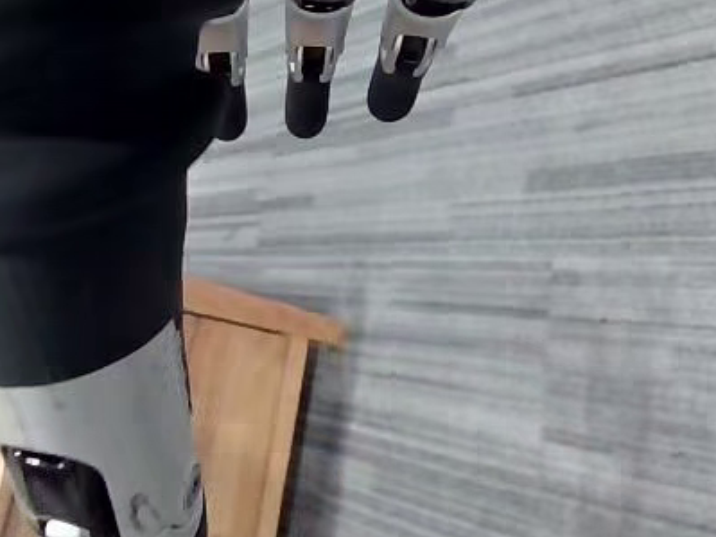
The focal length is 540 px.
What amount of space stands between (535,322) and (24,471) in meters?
0.603

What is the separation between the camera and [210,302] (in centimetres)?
58.0

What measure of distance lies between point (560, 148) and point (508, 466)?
0.351 metres

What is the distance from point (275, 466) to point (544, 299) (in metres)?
0.364

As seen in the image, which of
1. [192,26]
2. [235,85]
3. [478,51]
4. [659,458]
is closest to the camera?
[192,26]

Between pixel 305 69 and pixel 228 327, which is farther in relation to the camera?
pixel 228 327

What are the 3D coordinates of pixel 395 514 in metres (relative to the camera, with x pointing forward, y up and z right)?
(0.655, -0.283, 0.040)

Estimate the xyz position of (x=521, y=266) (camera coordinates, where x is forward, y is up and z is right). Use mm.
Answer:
(645, 4, 178)

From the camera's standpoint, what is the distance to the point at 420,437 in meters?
0.661

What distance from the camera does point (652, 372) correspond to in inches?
22.01

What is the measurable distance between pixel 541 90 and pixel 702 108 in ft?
0.529

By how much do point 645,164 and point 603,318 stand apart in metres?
0.163

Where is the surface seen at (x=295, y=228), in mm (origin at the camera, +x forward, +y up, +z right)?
(859, 64, -101)

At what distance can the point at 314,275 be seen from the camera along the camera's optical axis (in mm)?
811

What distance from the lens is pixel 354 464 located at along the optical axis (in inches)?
27.45

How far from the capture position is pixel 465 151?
71.8 cm

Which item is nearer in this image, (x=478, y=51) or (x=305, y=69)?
(x=305, y=69)

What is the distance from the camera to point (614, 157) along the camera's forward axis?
2.032ft

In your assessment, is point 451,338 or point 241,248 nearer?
point 451,338

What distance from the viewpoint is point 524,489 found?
590mm

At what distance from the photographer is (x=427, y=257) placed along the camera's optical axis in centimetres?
71.2

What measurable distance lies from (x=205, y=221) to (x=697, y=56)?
0.756 m

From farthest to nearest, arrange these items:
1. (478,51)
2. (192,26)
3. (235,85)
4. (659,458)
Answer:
(478,51) → (659,458) → (235,85) → (192,26)
